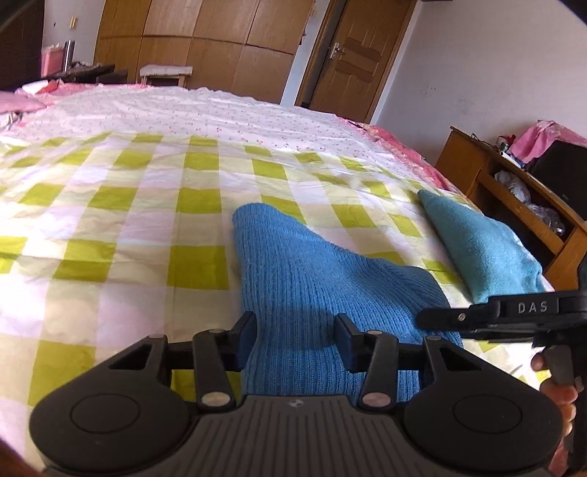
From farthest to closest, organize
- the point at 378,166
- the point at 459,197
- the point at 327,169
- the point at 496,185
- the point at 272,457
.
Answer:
1. the point at 496,185
2. the point at 459,197
3. the point at 378,166
4. the point at 327,169
5. the point at 272,457

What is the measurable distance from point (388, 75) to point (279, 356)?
3.350m

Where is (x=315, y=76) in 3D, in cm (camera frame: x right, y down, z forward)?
(21.3, -186.2, 242.7)

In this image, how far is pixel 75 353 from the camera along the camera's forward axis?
0.143 m

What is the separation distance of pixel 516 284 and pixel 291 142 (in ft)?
1.831

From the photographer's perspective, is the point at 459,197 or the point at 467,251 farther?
the point at 459,197

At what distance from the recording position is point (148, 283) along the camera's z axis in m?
0.209

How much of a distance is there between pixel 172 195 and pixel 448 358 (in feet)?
1.086

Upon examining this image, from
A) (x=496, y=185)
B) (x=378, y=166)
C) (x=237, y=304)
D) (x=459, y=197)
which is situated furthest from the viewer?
(x=496, y=185)

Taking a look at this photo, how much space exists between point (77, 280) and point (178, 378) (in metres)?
0.128

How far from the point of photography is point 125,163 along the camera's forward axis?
33.9 cm

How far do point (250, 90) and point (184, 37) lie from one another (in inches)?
29.38

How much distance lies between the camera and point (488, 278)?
0.996ft

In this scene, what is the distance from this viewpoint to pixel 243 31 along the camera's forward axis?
1.565 metres

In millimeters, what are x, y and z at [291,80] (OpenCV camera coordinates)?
(-38, -1736, 2328)

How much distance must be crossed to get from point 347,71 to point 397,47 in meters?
0.778

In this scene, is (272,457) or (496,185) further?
(496,185)

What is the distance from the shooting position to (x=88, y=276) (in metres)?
0.189

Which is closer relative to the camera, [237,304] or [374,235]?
[237,304]

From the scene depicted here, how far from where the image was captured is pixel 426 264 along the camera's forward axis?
14.61 inches

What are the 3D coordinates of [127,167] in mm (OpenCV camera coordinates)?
(-247, -129, 332)

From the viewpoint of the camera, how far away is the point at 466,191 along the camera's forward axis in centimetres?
129.8

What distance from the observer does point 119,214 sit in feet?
0.850
